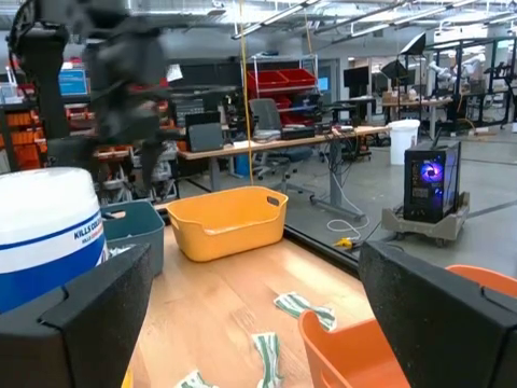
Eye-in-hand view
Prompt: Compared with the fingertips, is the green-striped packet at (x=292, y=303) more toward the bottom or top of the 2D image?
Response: Bottom.

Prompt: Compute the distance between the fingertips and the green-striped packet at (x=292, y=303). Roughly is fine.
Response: 0.36 m.

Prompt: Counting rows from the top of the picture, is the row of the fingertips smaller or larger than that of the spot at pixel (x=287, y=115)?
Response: Larger.

